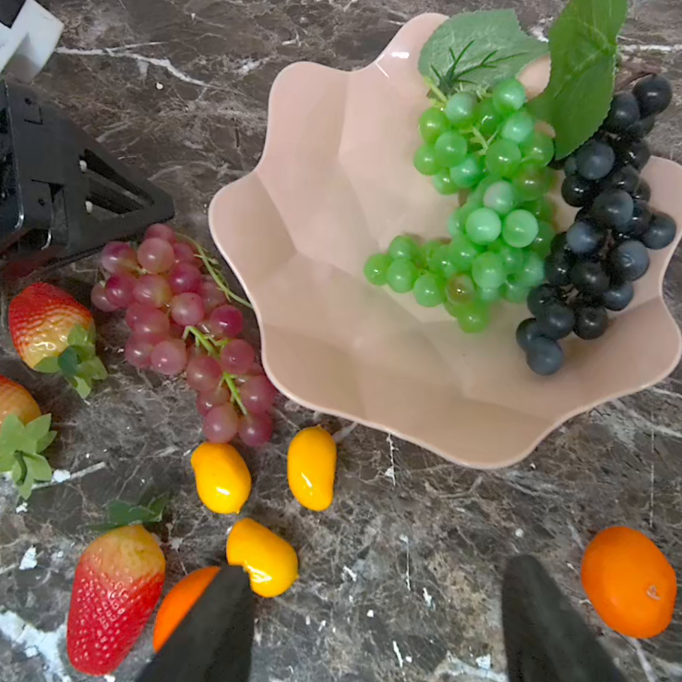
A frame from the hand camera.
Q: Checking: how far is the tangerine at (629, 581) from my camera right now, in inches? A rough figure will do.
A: Roughly 9 inches.
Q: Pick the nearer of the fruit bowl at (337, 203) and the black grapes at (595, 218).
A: The black grapes.
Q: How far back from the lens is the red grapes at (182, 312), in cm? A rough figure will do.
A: Roughly 28 centimeters.
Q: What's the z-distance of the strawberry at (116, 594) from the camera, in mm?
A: Roughly 229 millimeters.
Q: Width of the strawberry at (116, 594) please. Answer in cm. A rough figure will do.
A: Roughly 4 centimeters.
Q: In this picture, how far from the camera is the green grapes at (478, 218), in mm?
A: Roughly 261 millimeters.
